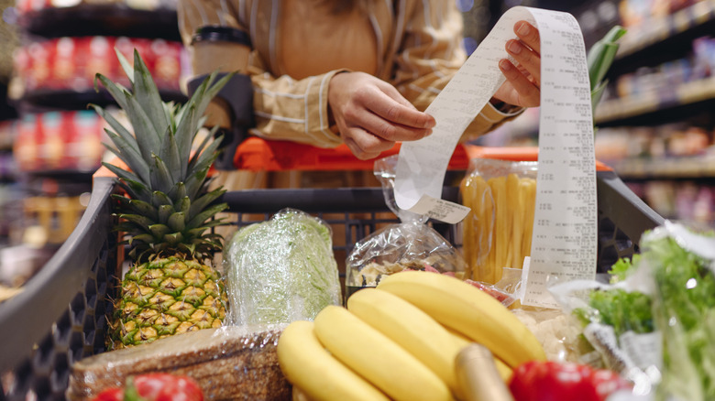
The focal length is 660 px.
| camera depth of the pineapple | 80.1cm |
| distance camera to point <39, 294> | 57.7cm |
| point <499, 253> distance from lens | 84.3cm |
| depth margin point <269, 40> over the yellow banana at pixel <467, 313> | 56.0cm |
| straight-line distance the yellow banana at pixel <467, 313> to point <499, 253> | 26.5cm |
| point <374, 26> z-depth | 115.1cm |
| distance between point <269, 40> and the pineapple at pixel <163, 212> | 46.8cm |
